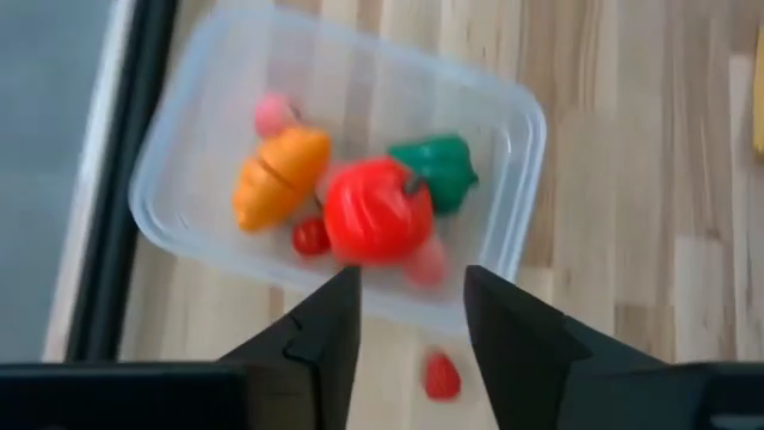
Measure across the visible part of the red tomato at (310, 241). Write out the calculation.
Physical span ≈ 2.3 cm
Edges: (304, 220), (315, 255)
Span in pixels = √((315 − 304)² + (255 − 220)²) = 37 px
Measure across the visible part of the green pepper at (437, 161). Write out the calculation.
Physical span ≈ 4.4 cm
Edges: (421, 140), (465, 196)
Span in pixels = √((465 − 421)² + (196 − 140)²) = 71 px
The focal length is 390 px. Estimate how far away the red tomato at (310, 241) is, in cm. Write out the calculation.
Depth = focal length × physical span / span in pixels = 390 × 2.3 / 37 = 24.2 cm
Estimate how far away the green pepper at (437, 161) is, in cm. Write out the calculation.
Depth = focal length × physical span / span in pixels = 390 × 4.4 / 71 = 24.2 cm
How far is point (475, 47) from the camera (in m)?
0.278
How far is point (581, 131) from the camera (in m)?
0.276
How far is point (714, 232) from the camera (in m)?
0.273
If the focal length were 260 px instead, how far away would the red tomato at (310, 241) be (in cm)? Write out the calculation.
Depth = focal length × physical span / span in pixels = 260 × 2.3 / 37 = 16.2 cm
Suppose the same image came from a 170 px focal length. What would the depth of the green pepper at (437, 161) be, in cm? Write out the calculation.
Depth = focal length × physical span / span in pixels = 170 × 4.4 / 71 = 10.5 cm
